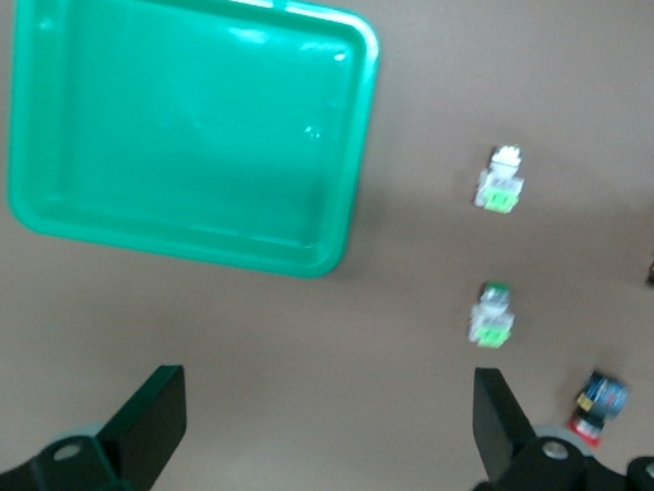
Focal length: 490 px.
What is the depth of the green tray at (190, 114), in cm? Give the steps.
Actual span ≈ 33.2 cm
Edge pixels: (13, 87), (362, 147)
Span in the image = √((362 - 13)² + (147 - 87)²) = 354 px
Depth = focal length × actual span / span in the image = 490 × 33.2 / 354 = 46.0 cm
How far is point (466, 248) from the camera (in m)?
0.530
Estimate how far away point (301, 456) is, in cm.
58.0
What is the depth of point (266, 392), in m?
0.561
